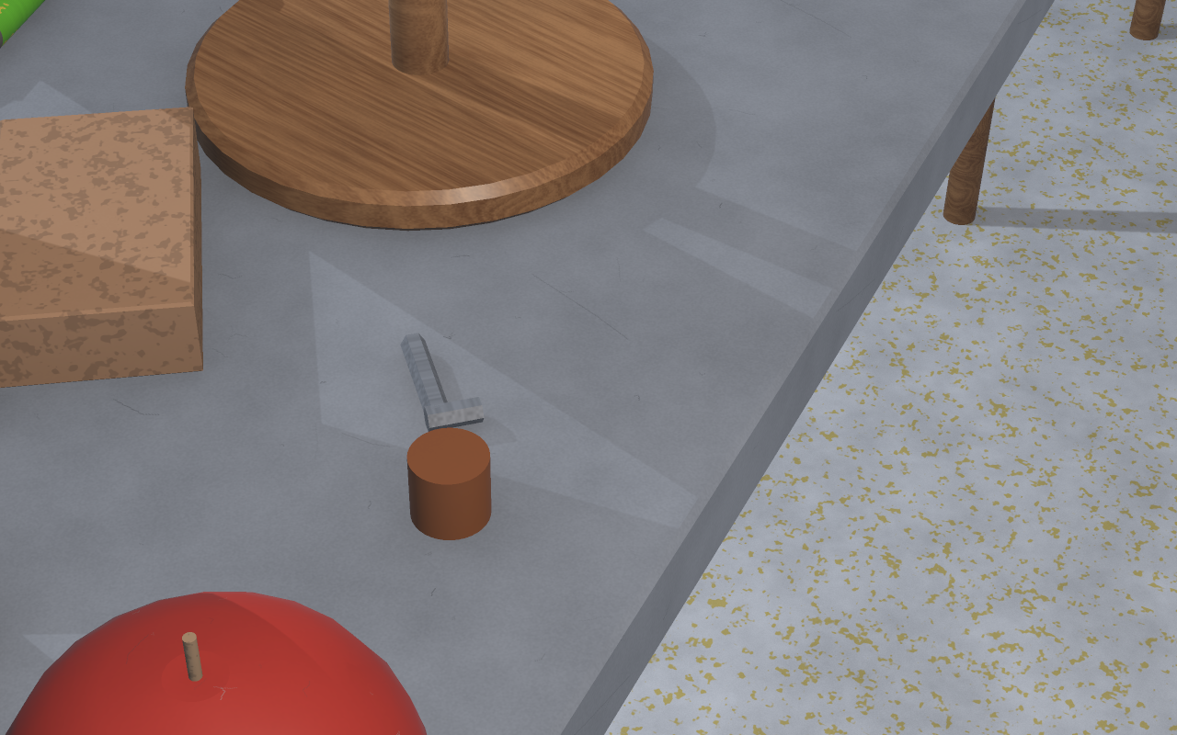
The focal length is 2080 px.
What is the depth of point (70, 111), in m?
0.642
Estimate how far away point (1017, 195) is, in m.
1.840
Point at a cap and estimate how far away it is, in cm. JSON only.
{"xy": [450, 483], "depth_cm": 49.1}
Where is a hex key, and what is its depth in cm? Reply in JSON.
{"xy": [434, 390], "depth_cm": 53.7}
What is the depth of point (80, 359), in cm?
54.1
